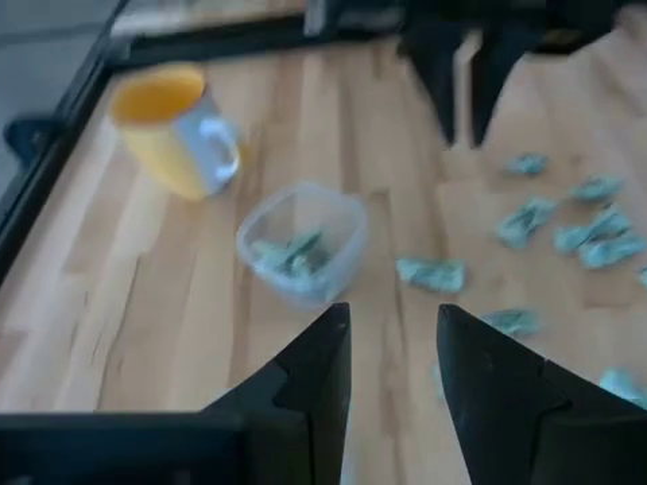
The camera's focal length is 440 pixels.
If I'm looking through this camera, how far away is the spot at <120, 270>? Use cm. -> ~40.3 cm
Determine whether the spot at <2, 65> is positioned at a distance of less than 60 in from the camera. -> no
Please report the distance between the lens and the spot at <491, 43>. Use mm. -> ~273 mm
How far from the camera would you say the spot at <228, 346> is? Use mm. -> ~337 mm
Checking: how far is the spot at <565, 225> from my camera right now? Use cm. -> ~34.8 cm
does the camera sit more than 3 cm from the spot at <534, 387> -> yes
